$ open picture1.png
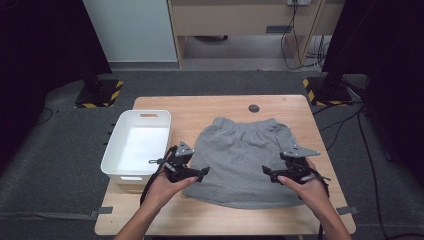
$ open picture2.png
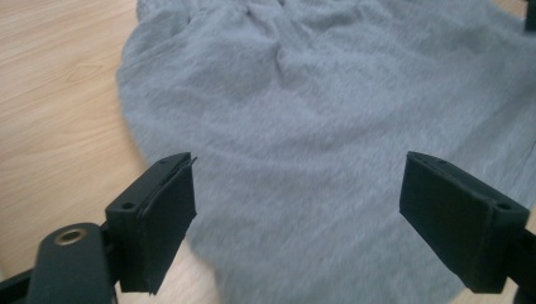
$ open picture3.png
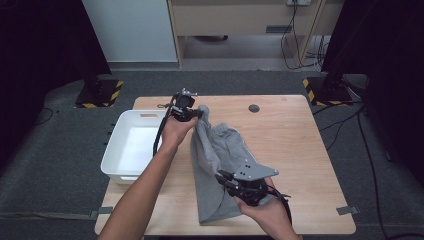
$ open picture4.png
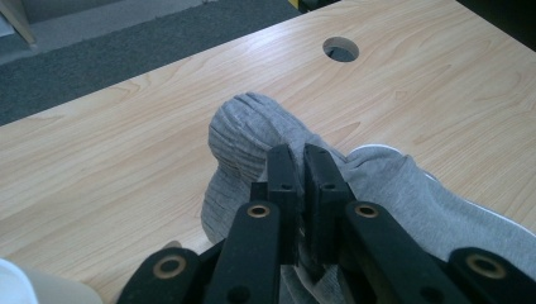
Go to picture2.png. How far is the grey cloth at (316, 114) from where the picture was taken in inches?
9.1 in
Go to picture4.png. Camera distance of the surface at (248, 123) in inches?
6.1 in
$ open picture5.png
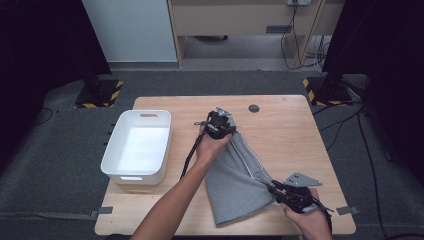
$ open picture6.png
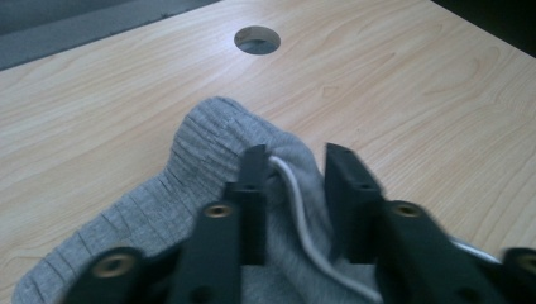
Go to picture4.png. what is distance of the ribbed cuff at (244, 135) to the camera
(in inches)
5.9 in
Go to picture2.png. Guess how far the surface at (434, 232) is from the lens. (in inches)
3.3 in
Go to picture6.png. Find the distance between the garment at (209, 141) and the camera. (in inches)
6.4 in
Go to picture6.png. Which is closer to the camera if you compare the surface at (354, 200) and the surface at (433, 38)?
the surface at (354, 200)
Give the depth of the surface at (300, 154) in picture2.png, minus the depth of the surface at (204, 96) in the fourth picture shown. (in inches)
-4.0 in
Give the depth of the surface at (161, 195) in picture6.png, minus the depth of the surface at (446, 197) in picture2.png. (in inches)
4.0 in
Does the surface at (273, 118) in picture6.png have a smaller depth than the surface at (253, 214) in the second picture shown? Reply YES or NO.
NO
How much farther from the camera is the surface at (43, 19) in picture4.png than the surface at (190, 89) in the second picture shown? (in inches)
38.6 in
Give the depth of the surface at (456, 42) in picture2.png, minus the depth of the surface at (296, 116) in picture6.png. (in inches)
2.2 in
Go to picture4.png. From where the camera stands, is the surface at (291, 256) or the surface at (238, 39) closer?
the surface at (291, 256)
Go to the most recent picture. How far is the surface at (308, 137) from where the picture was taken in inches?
9.0 in
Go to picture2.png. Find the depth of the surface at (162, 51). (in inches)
8.9 in
